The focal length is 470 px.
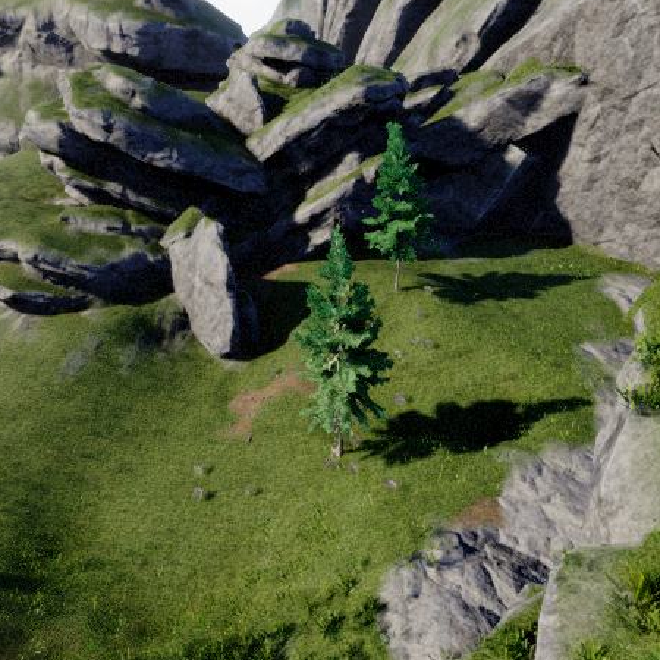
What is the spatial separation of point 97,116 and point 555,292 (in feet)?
108

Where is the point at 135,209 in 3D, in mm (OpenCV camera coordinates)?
(-15398, -9589, 34856)

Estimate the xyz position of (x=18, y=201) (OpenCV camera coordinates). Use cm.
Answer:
(-2498, -1027, 3421)

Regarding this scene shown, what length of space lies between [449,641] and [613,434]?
6.78m

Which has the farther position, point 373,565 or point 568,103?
point 568,103

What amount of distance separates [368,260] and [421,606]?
2607 centimetres

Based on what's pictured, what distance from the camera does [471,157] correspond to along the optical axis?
37.4 meters

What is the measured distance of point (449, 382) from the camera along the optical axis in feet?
85.2

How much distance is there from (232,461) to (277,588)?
309 inches

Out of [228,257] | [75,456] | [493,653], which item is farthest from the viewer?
[228,257]

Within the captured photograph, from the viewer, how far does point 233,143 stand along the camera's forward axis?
3469 cm

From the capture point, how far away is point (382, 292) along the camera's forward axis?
3226 centimetres

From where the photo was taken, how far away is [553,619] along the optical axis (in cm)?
1070

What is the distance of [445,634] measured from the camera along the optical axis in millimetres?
13217

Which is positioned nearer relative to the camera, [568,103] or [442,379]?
[442,379]

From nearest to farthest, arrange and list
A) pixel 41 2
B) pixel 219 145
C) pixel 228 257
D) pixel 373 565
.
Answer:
pixel 373 565
pixel 228 257
pixel 219 145
pixel 41 2

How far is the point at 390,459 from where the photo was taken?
21.0 m

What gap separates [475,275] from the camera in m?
34.4

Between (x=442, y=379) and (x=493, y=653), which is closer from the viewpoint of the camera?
(x=493, y=653)

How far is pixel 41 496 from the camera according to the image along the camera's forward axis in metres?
22.2

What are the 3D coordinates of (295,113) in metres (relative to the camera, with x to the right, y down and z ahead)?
(-2.55, -15.59, 32.45)

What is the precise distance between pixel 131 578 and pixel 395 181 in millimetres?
24778

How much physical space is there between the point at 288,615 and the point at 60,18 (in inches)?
2491
